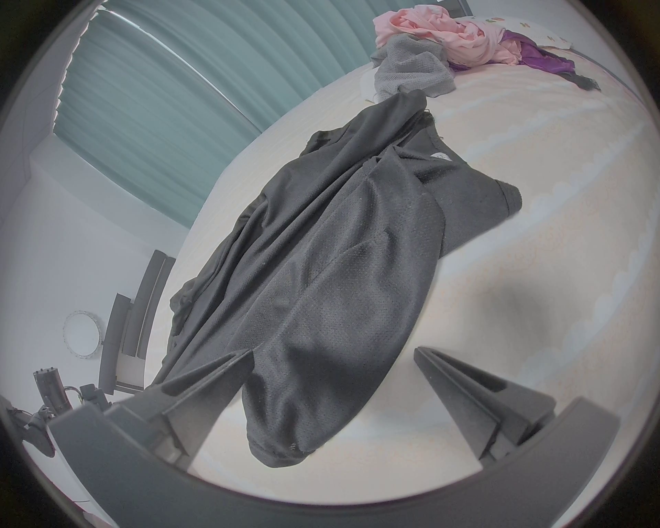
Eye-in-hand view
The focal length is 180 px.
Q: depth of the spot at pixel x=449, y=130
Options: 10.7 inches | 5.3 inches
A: 5.3 inches
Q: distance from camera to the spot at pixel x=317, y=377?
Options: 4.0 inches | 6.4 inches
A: 4.0 inches
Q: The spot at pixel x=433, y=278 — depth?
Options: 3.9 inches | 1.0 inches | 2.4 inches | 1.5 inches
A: 3.9 inches
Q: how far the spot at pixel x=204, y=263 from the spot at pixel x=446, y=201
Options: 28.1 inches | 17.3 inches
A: 17.3 inches
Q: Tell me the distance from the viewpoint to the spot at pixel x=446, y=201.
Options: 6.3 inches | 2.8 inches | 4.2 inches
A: 4.2 inches
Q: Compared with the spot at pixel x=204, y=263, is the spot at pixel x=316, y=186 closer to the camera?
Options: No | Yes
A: Yes
